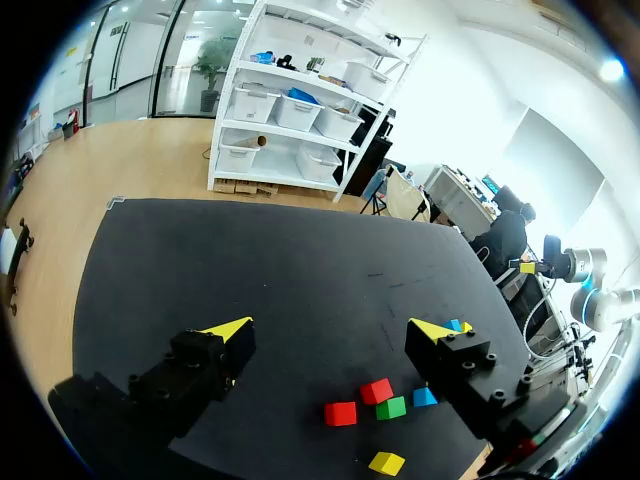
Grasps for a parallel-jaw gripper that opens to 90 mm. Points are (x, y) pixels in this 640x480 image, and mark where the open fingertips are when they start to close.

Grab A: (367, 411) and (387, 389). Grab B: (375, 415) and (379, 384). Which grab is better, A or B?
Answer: A

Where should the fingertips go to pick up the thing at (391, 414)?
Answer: [[353, 406], [389, 379]]

